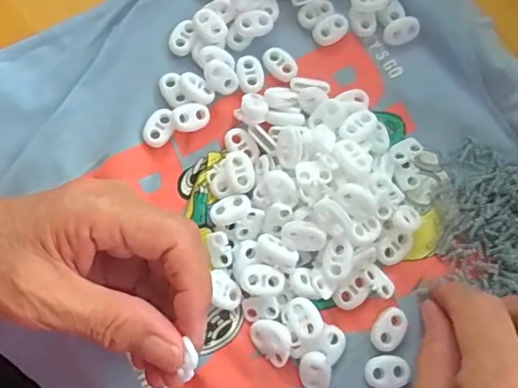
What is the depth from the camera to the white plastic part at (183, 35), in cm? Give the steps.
Edges: (190, 19), (176, 55)
Physical span across the line of sight ≈ 2.3 cm
Span in the image = √((190 - 176)² + (55 - 19)²) = 39 px
Focal length ≈ 520 px
Depth = focal length · physical span / span in the image = 520 · 2.3 / 39 = 30.7 cm
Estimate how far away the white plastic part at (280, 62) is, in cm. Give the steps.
Edges: (266, 50), (293, 77)
Physical span across the line of sight ≈ 2.2 cm
Span in the image = √((293 - 266)² + (77 - 50)²) = 38 px
Depth = focal length · physical span / span in the image = 520 · 2.2 / 38 = 30.1 cm
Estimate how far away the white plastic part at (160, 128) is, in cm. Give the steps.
Edges: (158, 109), (158, 147)
Physical span across the line of sight ≈ 2.1 cm
Span in the image = 147 - 109 = 38 px
Depth = focal length · physical span / span in the image = 520 · 2.1 / 38 = 28.7 cm
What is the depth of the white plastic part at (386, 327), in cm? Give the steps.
Edges: (402, 310), (376, 349)
Physical span across the line of sight ≈ 2.4 cm
Span in the image = √((402 - 376)² + (349 - 310)²) = 47 px
Depth = focal length · physical span / span in the image = 520 · 2.4 / 47 = 26.6 cm
